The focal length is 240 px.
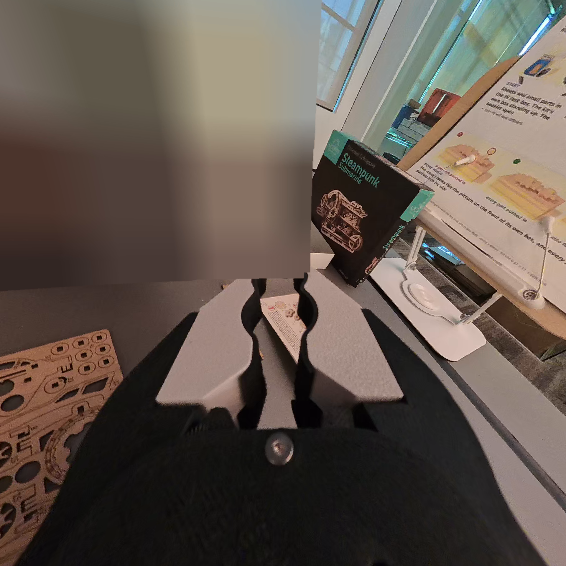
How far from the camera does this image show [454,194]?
0.334 metres

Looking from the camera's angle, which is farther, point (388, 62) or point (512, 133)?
point (388, 62)

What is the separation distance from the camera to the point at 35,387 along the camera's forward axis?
16.5cm

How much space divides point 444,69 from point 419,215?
436.5 cm

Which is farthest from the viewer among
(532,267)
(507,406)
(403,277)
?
(403,277)

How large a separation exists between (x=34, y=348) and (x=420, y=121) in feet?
13.744

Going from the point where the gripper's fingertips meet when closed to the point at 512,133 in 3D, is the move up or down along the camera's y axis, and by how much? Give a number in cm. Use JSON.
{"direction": "up", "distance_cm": 17.9}

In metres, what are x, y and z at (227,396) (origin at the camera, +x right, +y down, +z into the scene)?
(-0.016, 0.032, 0.067)

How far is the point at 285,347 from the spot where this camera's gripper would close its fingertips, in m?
0.142

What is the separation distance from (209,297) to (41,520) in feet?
0.625

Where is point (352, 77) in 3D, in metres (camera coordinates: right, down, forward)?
(0.815, -2.399, 2.775)

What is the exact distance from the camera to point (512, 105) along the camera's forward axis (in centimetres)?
30.9

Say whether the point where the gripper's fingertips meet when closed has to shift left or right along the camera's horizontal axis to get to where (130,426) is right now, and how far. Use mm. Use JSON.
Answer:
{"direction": "left", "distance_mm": 36}

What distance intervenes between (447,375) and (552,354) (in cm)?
253.3

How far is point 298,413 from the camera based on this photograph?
22.0 centimetres

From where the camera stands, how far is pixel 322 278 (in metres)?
0.115

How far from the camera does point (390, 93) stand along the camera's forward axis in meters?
2.769

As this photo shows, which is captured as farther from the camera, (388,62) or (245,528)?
(388,62)

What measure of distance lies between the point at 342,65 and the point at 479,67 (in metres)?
2.254

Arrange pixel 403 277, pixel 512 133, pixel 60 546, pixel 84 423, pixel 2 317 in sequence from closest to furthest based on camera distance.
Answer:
pixel 60 546
pixel 84 423
pixel 2 317
pixel 512 133
pixel 403 277

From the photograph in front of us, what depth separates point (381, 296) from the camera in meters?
0.411

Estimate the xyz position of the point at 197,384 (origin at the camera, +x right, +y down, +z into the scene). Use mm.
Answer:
(-24, 29, 67)

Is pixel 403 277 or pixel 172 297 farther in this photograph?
pixel 403 277

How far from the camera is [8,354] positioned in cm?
17.4

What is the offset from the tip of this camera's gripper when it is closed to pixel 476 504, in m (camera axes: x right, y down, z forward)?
(0.039, 0.056, -0.108)

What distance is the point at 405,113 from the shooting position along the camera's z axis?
10.276 ft

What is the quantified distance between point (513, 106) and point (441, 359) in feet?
1.154
